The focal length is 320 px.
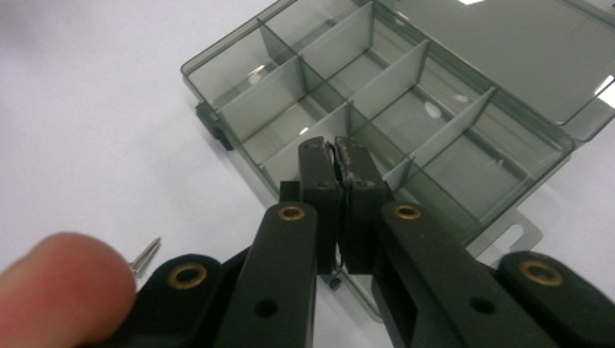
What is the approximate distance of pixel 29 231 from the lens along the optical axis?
227mm

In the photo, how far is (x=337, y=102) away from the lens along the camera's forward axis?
0.194 meters

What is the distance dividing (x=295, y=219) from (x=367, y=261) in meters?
0.024

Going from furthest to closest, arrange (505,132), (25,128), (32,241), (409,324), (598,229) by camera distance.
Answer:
(25,128), (32,241), (505,132), (598,229), (409,324)

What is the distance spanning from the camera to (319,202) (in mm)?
81

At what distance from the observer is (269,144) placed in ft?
0.737

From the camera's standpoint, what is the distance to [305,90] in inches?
8.99

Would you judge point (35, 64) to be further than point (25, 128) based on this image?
Yes

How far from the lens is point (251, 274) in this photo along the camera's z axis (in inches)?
2.27

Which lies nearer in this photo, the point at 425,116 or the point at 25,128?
the point at 425,116

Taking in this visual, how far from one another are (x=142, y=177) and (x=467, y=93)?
23.9cm

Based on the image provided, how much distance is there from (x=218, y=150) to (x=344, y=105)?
0.101 meters

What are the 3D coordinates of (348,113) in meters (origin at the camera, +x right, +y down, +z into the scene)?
(0.025, -0.035, 0.187)

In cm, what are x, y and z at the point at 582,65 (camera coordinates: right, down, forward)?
(18.4, -7.2, 20.9)

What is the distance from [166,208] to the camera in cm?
21.8

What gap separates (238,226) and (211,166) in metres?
0.051

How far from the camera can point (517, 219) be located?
6.01 inches
